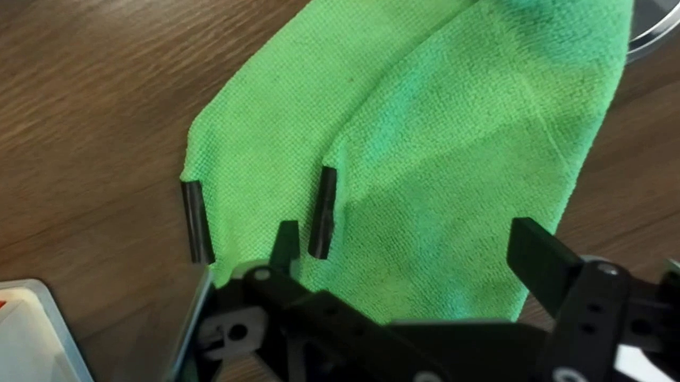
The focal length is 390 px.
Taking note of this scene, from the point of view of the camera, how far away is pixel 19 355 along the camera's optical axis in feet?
0.702

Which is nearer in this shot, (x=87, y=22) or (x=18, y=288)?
(x=87, y=22)

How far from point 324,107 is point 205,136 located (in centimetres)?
6.0

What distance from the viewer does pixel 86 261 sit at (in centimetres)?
22.3

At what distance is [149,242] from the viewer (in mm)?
219

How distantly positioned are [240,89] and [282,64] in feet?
0.076

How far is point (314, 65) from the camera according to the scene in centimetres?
17.9

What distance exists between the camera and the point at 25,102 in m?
0.184

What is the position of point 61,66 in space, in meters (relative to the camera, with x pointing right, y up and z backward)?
(-0.128, 0.058, -0.178)

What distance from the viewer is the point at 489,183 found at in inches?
8.14

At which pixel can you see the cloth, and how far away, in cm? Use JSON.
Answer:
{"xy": [451, 127], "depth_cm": 19.4}

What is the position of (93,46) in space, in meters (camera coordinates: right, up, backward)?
(-0.111, 0.066, -0.175)

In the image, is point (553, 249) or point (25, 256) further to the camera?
point (25, 256)

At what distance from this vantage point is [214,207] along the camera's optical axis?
0.206 meters

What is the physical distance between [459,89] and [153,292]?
0.207 m

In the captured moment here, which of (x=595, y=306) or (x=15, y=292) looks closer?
(x=595, y=306)

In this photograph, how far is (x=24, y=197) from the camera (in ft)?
0.671

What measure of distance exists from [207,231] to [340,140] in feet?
0.283
